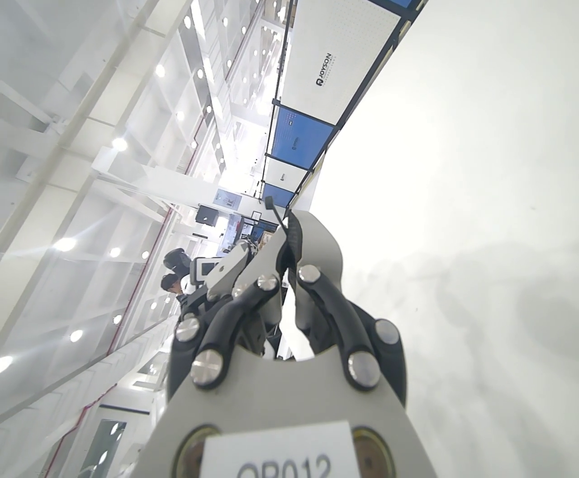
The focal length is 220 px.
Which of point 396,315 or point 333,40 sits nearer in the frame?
point 396,315

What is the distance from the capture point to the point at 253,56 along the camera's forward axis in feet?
20.76

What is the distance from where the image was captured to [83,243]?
4.43 metres

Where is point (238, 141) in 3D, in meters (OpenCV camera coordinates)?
(-1.704, -2.786, 6.441)

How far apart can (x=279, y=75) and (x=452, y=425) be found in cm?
314.4

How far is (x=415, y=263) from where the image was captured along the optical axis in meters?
0.18

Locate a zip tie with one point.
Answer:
(271, 204)

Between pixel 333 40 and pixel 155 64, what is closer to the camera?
pixel 333 40

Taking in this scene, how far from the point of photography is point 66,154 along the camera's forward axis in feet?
12.34

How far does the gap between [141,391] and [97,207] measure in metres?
5.27

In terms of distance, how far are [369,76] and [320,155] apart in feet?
4.92

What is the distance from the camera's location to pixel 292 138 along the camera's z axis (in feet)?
11.21

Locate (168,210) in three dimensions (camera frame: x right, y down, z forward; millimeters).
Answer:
(-3924, -583, 6351)

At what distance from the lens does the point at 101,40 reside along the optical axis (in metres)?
3.82

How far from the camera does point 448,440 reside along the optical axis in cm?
11.1

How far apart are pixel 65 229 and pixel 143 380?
501.6 cm

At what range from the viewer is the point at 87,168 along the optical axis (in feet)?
12.55

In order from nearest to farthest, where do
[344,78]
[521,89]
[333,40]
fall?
[521,89] → [333,40] → [344,78]
